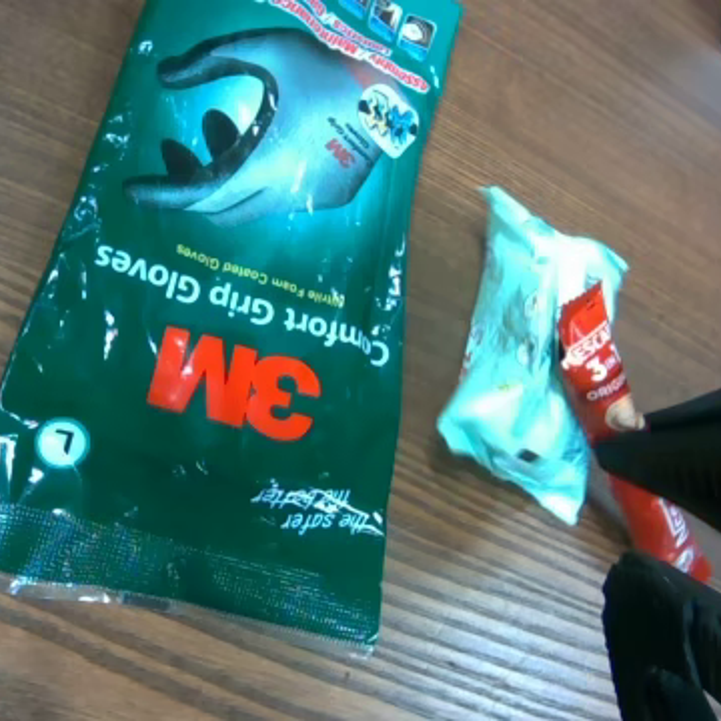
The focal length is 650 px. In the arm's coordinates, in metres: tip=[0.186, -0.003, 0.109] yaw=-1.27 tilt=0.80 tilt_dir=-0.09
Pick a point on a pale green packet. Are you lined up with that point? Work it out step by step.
Pale green packet: pixel (509, 427)
Going straight down, the gripper lands at: (122, 562)
Offset right in the image ≈ 0.139 m
Offset up in the image ≈ 0.050 m
Image right, in the arm's axes = (cos(yaw), sin(yaw)) = (cos(-1.27), sin(-1.27)) = (0.296, -0.955)
Image up, in the arm's axes = (-sin(yaw), cos(yaw)) = (0.955, 0.296)
Move = offset right × image right + offset up × image up = 0.139 × (0.296, -0.955) + 0.050 × (0.955, 0.296) = (0.089, -0.118) m
New position = tip + move = (0.186, -0.003) + (0.089, -0.118) = (0.275, -0.121) m
Length of the move = √(0.089² + (-0.118)²) = 0.148 m
Lined up (within 0.02 m)? 0.148 ≥ 0.02, so no
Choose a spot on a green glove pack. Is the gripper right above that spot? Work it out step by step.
Green glove pack: pixel (179, 489)
Going straight down, the gripper lands at: (122, 562)
Offset right in the image ≈ 0.017 m
Offset up in the image ≈ 0.023 m
Image right, in the arm's axes = (cos(yaw), sin(yaw)) = (cos(-1.27), sin(-1.27)) = (0.296, -0.955)
Image up, in the arm's axes = (-sin(yaw), cos(yaw)) = (0.955, 0.296)
Move = offset right × image right + offset up × image up = 0.017 × (0.296, -0.955) + 0.023 × (0.955, 0.296) = (0.027, -0.009) m
New position = tip + move = (0.186, -0.003) + (0.027, -0.009) = (0.213, -0.012) m
Length of the move = √(0.027² + (-0.009)²) = 0.028 m
Lined up (within 0.02 m)? 0.028 ≥ 0.02, so no
